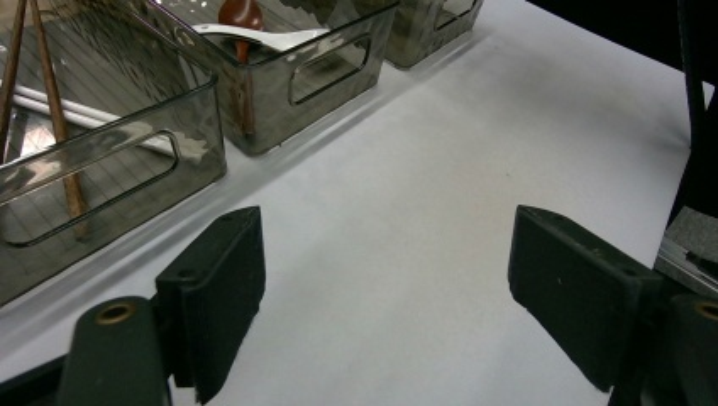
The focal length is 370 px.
camera depth of pixel (154,347): 6 centimeters
pixel (363,344)/pixel (363,192) farther from lens: pixel (363,192)
depth at pixel (237,198): 24 centimeters
direct distance pixel (154,347)–pixel (664,203): 39 centimeters
depth at pixel (664,203): 31 centimeters
camera-to-pixel (466,332) distance: 21 centimeters
